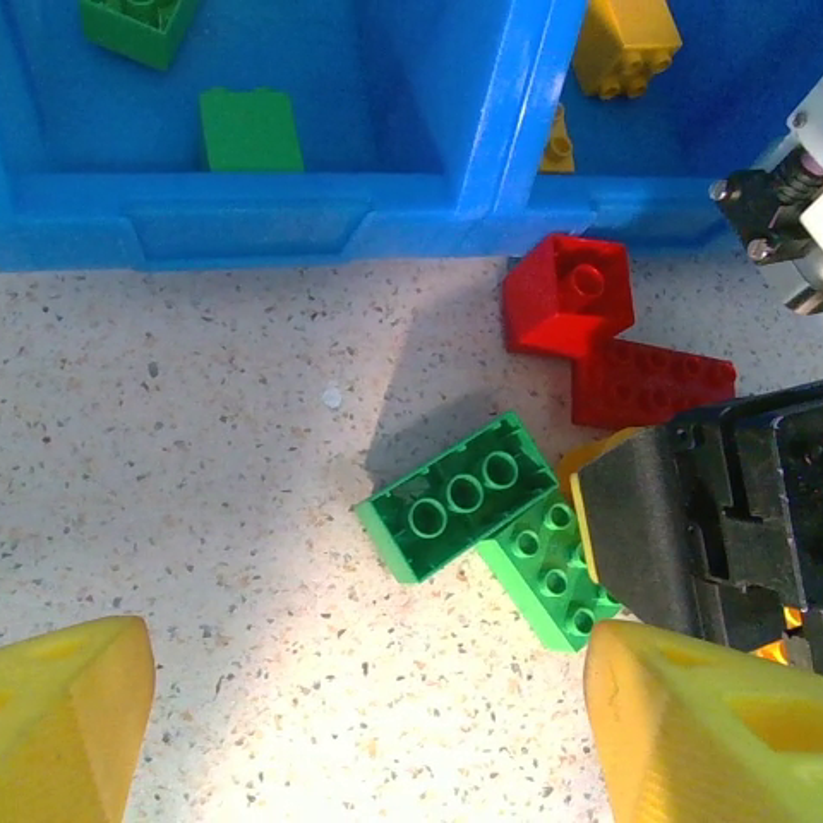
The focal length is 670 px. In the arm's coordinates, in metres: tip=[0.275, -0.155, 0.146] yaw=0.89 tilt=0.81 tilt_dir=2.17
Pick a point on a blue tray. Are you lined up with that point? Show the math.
Blue tray: at (239, 232)
Going straight down, the gripper lands at: (252, 629)
Gap right in the picture ≈ -0.016 m
Gap up in the picture ≈ 0.117 m
Picture right, in the arm's axes = (cos(yaw), sin(yaw)) = (cos(0.89), sin(0.89)) = (0.629, 0.777)
Picture up, in the arm's axes = (-sin(yaw), cos(yaw)) = (-0.777, 0.629)
Move = gap right · picture right + gap up · picture up = -0.016 · (0.629, 0.777) + 0.117 · (-0.777, 0.629) = (-0.101, 0.061) m
New position = tip + move = (0.275, -0.155) + (-0.101, 0.061) = (0.174, -0.094) m
Length of the move = √((-0.101)² + 0.061²) = 0.118 m
Lined up (within 0.02 m)? 0.118 ≥ 0.02, so no
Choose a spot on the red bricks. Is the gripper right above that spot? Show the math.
Red bricks: at (582, 309)
Going straight down, the gripper lands at: (252, 629)
Gap right in the picture ≈ 0.107 m
Gap up in the picture ≈ 0.110 m
Picture right, in the arm's axes = (cos(yaw), sin(yaw)) = (cos(0.89), sin(0.89)) = (0.629, 0.777)
Picture up, in the arm's axes = (-sin(yaw), cos(yaw)) = (-0.777, 0.629)
Move = gap right · picture right + gap up · picture up = 0.107 · (0.629, 0.777) + 0.110 · (-0.777, 0.629) = (-0.018, 0.152) m
New position = tip + move = (0.275, -0.155) + (-0.018, 0.152) = (0.257, -0.003) m
Length of the move = √((-0.018)² + 0.152²) = 0.153 m
Lined up (within 0.02 m)? 0.153 ≥ 0.02, so no
